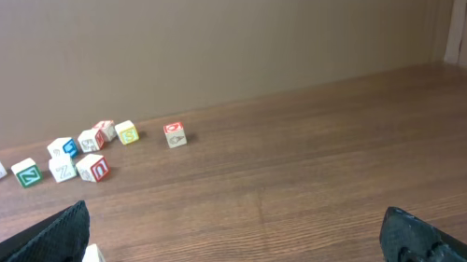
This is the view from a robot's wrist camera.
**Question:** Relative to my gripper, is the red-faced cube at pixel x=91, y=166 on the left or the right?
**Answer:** Left.

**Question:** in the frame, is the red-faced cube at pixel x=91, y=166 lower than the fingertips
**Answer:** No.

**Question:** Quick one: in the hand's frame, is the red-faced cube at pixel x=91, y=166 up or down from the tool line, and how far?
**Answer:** Down by 18.9 centimeters.

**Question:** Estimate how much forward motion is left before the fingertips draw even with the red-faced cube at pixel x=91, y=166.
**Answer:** 29.7 centimeters.

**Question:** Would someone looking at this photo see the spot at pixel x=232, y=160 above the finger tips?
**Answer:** Yes.

